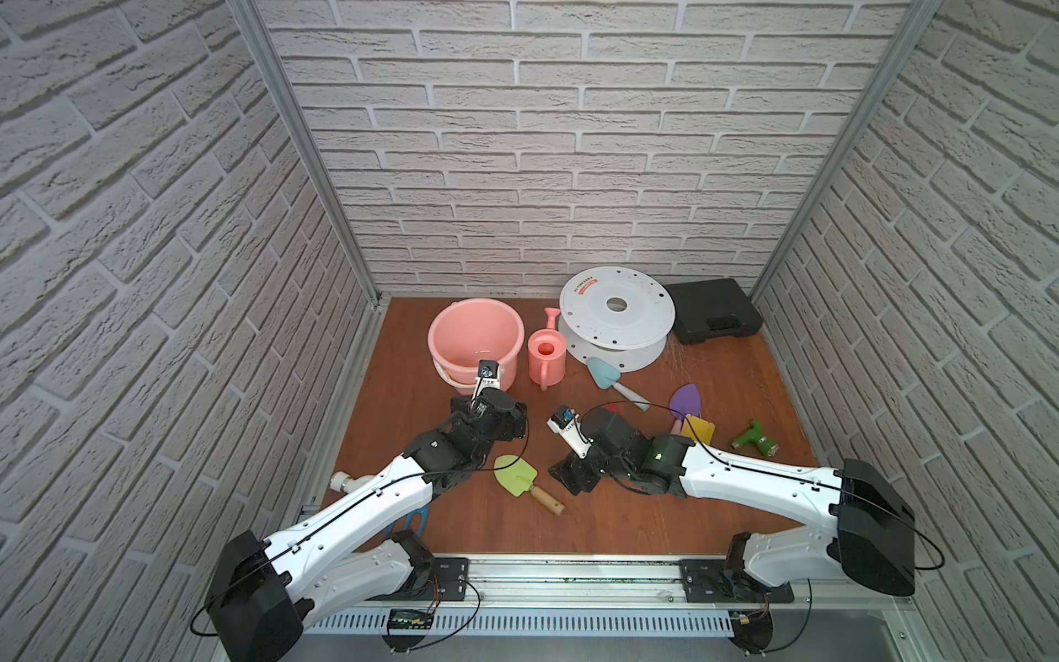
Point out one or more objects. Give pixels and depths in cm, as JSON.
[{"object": "black plastic tool case", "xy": [706, 309], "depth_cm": 108.1}, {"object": "black round connector box", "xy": [751, 629], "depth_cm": 73.3}]
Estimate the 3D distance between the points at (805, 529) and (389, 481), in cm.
56.5
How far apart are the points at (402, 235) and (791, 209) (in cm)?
103.1
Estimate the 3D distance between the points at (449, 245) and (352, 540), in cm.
82.0
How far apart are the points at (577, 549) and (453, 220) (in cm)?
84.5
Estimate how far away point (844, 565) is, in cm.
45.4
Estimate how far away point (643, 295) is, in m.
1.102
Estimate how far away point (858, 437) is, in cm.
85.4
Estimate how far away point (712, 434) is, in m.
0.927
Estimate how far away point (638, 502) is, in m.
0.854
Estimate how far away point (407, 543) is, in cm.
66.7
